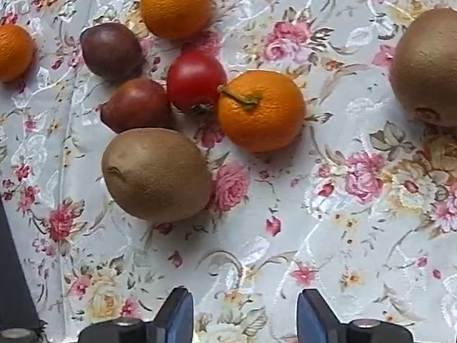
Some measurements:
**Could you tell me whether the small orange mandarin at (260, 109) would fit into a gap 3 inches wide?**
yes

**Which of the dark purple oval fruit at (113, 54) and the small orange mandarin at (260, 109) is at the greater distance from the camera?**
the dark purple oval fruit

